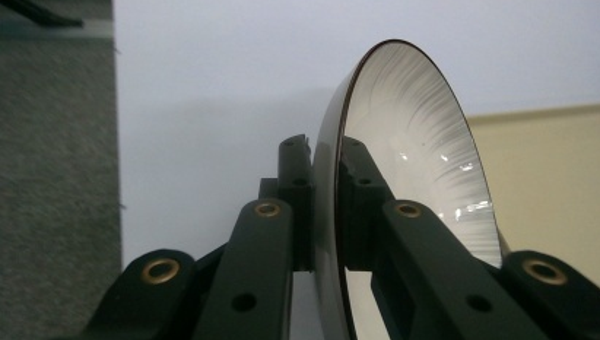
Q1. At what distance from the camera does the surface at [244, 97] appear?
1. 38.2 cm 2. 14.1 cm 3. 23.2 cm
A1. 3. 23.2 cm

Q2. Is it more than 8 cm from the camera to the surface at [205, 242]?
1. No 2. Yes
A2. 2. Yes

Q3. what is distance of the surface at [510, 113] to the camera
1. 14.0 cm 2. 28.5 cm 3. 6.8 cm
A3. 2. 28.5 cm

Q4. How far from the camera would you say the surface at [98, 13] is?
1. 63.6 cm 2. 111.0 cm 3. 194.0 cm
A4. 2. 111.0 cm

